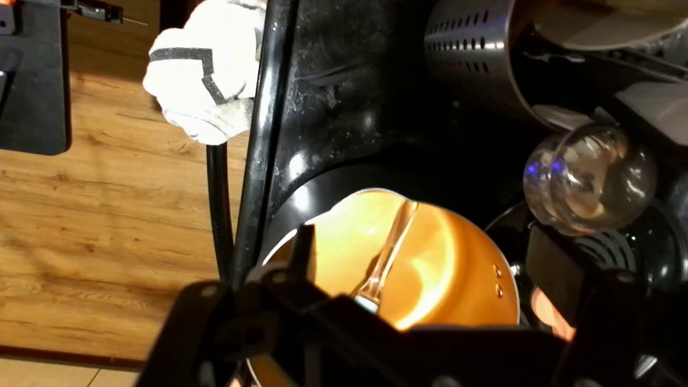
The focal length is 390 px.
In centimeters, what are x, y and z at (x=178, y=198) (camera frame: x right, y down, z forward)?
(-60.4, 1.4, 141.3)

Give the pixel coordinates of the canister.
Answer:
(472, 59)

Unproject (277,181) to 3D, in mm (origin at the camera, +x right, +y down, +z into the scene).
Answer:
(-73, -13, 416)

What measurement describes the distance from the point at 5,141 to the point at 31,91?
0.079m

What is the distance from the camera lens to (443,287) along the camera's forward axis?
0.438m

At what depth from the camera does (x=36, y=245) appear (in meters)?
1.419

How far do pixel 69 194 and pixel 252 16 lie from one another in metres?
1.289

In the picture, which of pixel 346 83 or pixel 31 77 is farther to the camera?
pixel 31 77

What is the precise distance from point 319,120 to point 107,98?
1.170 m

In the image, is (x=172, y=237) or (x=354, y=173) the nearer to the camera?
(x=354, y=173)

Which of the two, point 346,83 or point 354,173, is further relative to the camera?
point 346,83

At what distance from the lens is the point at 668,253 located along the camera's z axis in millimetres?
478

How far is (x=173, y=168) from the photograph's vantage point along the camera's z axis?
1375 mm

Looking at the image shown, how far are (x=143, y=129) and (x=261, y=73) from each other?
1.119 metres

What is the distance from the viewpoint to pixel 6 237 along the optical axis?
4.601ft

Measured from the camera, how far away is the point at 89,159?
133.4 centimetres

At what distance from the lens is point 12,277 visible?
1.454 metres

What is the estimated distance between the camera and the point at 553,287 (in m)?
0.140
